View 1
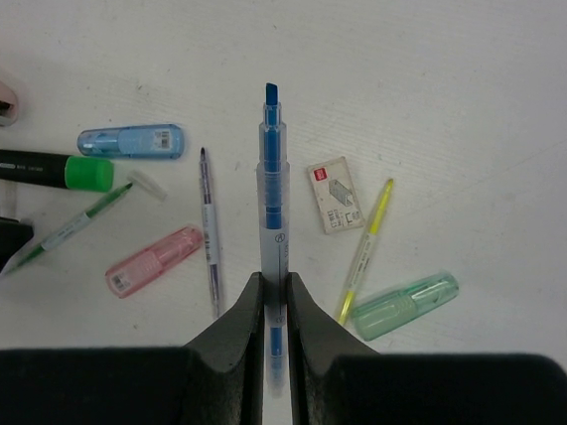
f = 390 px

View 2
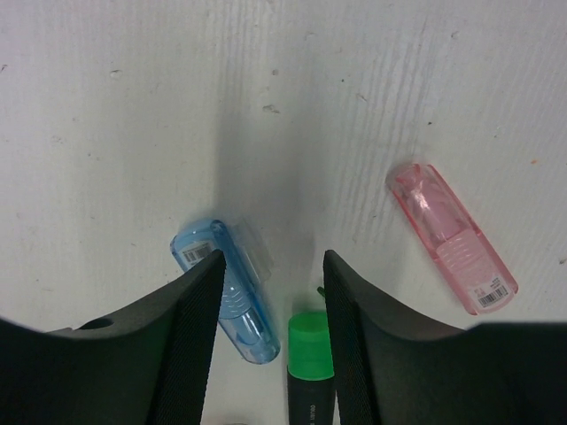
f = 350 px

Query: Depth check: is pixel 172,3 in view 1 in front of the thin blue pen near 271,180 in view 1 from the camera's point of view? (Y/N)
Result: N.
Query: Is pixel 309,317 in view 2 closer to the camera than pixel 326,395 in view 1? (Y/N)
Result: N.
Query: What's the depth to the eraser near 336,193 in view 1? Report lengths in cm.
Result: 29.4
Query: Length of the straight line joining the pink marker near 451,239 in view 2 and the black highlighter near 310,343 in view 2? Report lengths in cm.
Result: 8.3
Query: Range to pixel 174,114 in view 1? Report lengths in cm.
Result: 31.5
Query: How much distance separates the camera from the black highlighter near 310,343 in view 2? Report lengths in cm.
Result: 16.9
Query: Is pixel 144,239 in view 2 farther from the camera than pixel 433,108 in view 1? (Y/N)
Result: N.
